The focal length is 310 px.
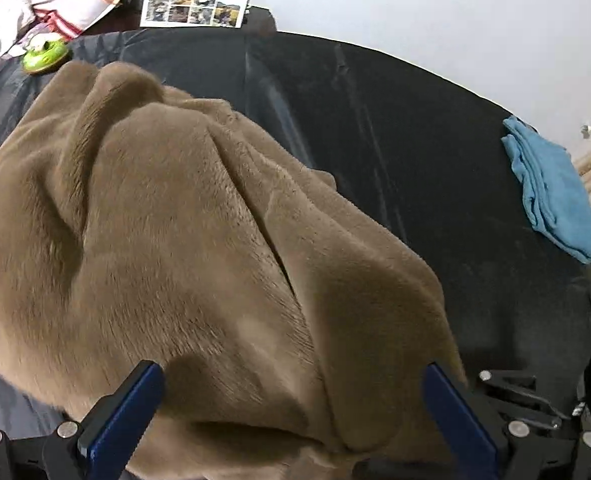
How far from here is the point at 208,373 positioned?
0.383ft

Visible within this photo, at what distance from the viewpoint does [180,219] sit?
14.1cm

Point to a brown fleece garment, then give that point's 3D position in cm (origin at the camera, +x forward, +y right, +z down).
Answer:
(158, 243), at (13.5, -6.5, 0.1)

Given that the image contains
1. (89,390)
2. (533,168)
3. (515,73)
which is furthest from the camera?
(515,73)

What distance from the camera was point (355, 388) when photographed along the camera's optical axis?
0.402 ft

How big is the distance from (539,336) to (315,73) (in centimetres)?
50.8

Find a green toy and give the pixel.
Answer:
(45, 55)

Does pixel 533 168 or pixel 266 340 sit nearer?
pixel 266 340

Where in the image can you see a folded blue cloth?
(549, 193)

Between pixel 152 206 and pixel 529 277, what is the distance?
1.642ft

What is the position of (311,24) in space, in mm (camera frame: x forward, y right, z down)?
(860, 57, -742)

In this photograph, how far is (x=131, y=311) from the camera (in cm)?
11.9

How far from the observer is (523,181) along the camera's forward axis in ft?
1.480

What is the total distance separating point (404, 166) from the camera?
1.201ft

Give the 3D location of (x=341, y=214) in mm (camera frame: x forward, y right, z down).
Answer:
(167, 25, -14)

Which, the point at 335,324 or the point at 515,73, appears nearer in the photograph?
the point at 335,324

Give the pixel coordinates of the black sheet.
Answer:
[424,143]

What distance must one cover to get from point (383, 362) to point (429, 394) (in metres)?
0.028

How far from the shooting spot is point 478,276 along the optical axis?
1.091 ft

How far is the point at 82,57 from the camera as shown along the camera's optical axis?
0.998 feet

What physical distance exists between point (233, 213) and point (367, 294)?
7.3cm
